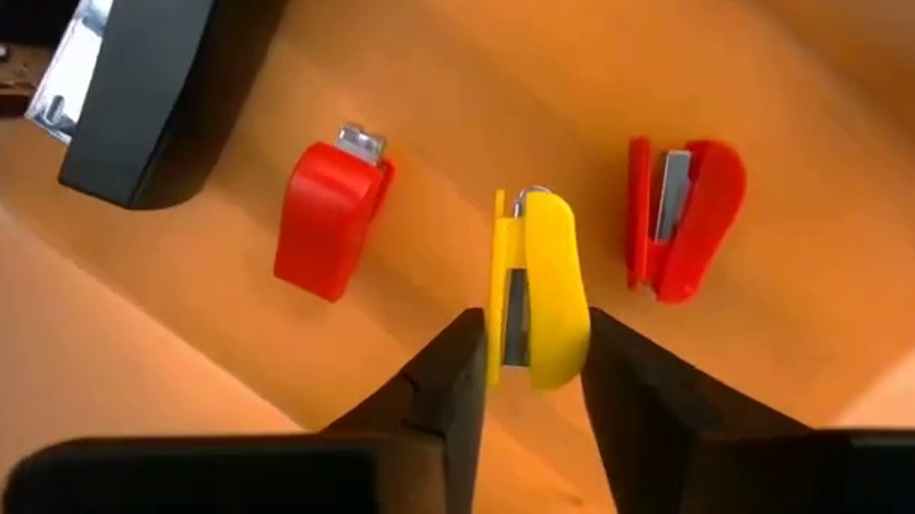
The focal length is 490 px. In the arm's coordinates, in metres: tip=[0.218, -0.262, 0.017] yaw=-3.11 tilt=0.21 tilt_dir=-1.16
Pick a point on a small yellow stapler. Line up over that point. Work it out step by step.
Small yellow stapler: at (538, 281)
Where the gripper would land: (539, 327)
Error right in the image: about -0.001 m
Error up in the image: about 0.013 m
Image right, in the arm's axes = (cos(yaw), sin(yaw)) = (cos(-3.11), sin(-3.11)) = (-1.000, -0.032)
Image up, in the arm's axes = (-sin(yaw), cos(yaw)) = (0.032, -1.000)
Move = error right * image right + error up * image up = -0.001 * (-1.000, -0.032) + 0.013 * (0.032, -1.000) = (0.001, -0.013) m
New position = tip + move = (0.218, -0.262) + (0.001, -0.013) = (0.219, -0.275) m
Length of the move = sqrt(0.001^2 + (-0.013)^2) = 0.013 m
Already lined up (within 0.02 m)? 0.013 < 0.02, so yes
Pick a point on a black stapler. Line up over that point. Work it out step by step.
Black stapler: at (136, 77)
Where the gripper would land: (539, 327)
Error right in the image: about -0.084 m
Error up in the image: about 0.054 m
Image right, in the arm's axes = (cos(yaw), sin(yaw)) = (cos(-3.11), sin(-3.11)) = (-1.000, -0.032)
Image up, in the arm's axes = (-sin(yaw), cos(yaw)) = (0.032, -1.000)
Move = error right * image right + error up * image up = -0.084 * (-1.000, -0.032) + 0.054 * (0.032, -1.000) = (0.086, -0.051) m
New position = tip + move = (0.218, -0.262) + (0.086, -0.051) = (0.304, -0.313) m
Length of the move = sqrt(0.086^2 + (-0.051)^2) = 0.100 m
Already lined up (within 0.02 m)? 0.100 >= 0.02, so no
